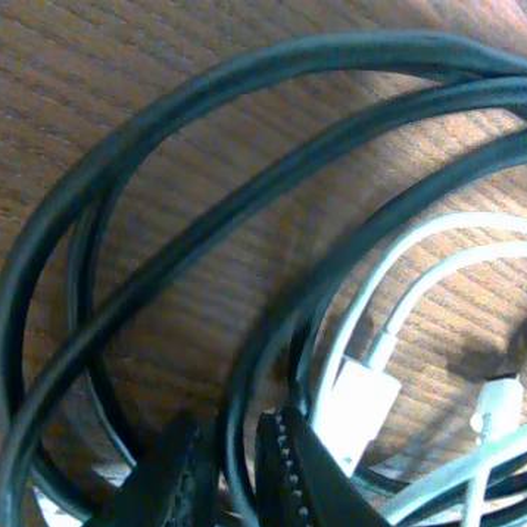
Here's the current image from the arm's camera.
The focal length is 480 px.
(1) How far must I translate sideways so my jaws align with the white plug at (365, 390)? I need it in inches. Positive means right.
Solution: 1.2
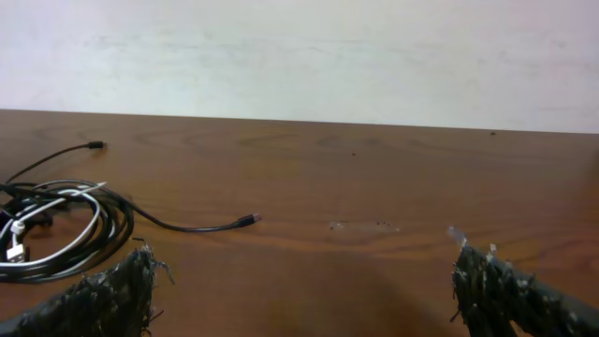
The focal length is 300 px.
(2) How far must I translate sideways so my jaws align with the white plug at (15, 253)? I need it in inches. Positive means right.
Solution: -10.9
